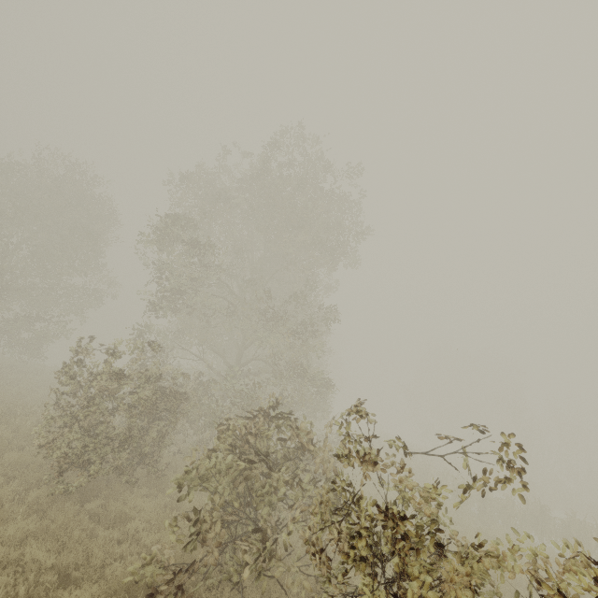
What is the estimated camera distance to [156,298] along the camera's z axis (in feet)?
44.6

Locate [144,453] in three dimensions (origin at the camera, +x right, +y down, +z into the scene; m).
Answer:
(-4.45, 4.45, 8.61)

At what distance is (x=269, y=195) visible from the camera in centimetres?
1723

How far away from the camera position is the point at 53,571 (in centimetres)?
493

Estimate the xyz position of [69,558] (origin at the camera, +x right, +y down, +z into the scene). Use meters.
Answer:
(-4.06, 4.59, 5.29)

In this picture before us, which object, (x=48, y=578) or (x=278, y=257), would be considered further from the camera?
(x=278, y=257)

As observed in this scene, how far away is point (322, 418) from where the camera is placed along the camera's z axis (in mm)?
18453

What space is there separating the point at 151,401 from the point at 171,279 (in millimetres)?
6230

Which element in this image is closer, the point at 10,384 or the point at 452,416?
the point at 10,384

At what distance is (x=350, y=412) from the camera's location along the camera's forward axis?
2.84 meters

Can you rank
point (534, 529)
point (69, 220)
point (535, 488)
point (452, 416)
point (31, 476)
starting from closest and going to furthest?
point (31, 476) < point (534, 529) < point (69, 220) < point (535, 488) < point (452, 416)

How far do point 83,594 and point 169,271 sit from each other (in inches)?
452

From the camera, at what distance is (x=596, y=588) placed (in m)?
1.89

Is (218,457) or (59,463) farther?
(59,463)

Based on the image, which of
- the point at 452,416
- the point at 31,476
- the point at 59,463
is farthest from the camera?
the point at 452,416

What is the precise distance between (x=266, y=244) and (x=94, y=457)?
44.0 ft

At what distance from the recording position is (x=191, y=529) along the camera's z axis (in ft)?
14.4

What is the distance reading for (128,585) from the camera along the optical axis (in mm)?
4766

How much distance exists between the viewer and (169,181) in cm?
1978

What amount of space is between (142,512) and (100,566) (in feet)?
5.00
